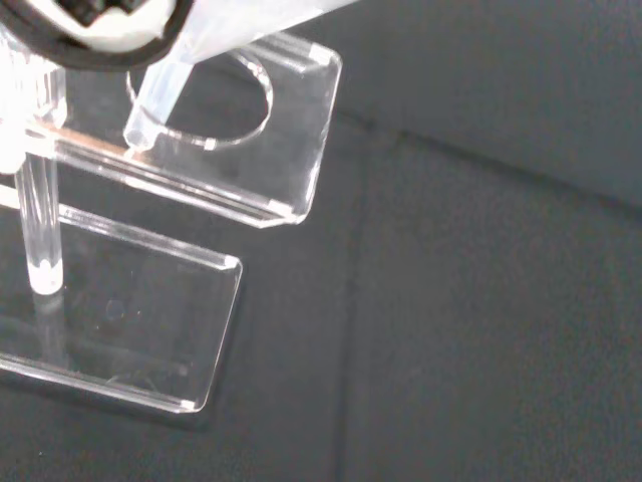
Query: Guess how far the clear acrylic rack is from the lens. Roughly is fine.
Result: 34 cm.
